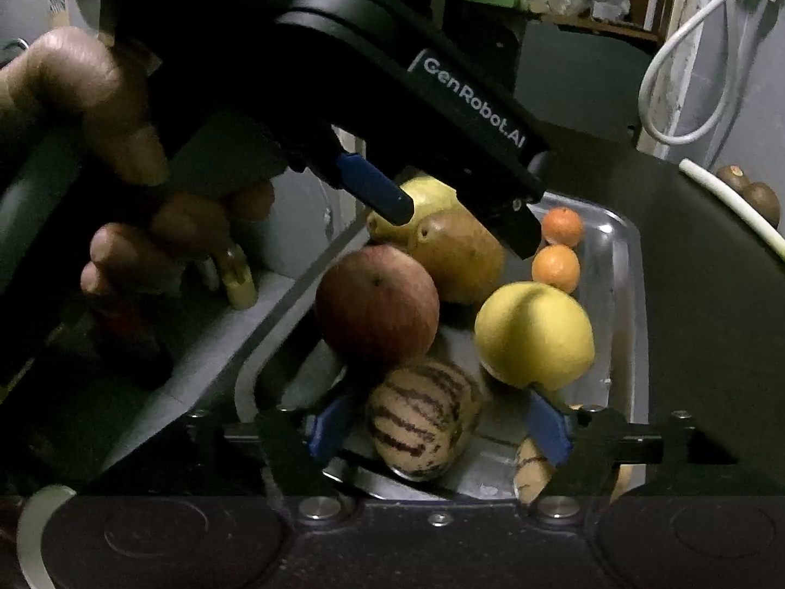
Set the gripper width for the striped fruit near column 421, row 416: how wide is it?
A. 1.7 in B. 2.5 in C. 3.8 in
A
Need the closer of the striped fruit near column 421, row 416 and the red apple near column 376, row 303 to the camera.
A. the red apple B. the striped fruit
B
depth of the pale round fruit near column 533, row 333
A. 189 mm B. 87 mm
A
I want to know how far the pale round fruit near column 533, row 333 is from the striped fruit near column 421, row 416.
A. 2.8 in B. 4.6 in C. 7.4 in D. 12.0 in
A
